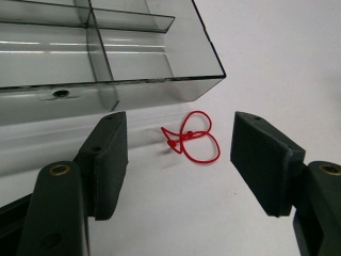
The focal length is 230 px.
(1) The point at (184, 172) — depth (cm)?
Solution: It's about 15.2 cm away.
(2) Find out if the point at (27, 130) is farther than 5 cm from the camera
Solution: Yep
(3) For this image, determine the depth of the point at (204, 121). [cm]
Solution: Approximately 17.6 cm.
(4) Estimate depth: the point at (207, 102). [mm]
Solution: That's 184 mm.
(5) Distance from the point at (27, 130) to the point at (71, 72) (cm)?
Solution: Estimated: 4.3 cm.
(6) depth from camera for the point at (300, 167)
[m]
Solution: Somewhere near 0.073 m.
